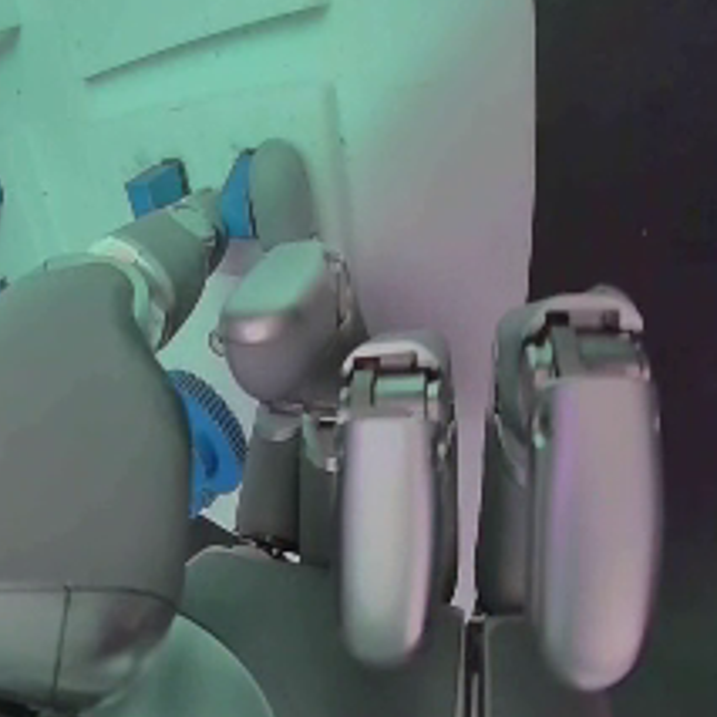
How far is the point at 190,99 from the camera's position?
13.5cm

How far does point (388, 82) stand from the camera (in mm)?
119

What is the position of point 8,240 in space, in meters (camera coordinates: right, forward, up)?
(-0.220, 0.229, 0.057)

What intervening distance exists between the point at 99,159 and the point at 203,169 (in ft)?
0.198

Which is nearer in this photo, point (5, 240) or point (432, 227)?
point (432, 227)

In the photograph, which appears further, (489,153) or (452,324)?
(452,324)

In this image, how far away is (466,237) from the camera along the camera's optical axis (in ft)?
0.447

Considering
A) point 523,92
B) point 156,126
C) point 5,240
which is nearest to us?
point 523,92

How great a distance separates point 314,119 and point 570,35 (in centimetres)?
7.3

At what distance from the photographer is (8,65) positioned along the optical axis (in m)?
0.164

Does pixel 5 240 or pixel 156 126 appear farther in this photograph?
pixel 5 240

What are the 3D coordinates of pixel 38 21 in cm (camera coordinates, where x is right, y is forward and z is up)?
(-13.4, 14.3, 11.9)

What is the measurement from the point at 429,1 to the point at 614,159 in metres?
0.058

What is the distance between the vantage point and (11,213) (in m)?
0.213

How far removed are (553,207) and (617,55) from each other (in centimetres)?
3.7

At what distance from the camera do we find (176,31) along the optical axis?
0.121 m

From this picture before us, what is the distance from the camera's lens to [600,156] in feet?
0.364

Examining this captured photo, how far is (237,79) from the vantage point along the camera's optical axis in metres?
0.131

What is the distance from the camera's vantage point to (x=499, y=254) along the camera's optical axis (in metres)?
0.135

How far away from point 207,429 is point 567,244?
6.48 inches

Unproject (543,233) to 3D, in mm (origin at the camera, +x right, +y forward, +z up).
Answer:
(54, 127, 27)

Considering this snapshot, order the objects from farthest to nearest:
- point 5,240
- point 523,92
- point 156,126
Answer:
point 5,240
point 156,126
point 523,92
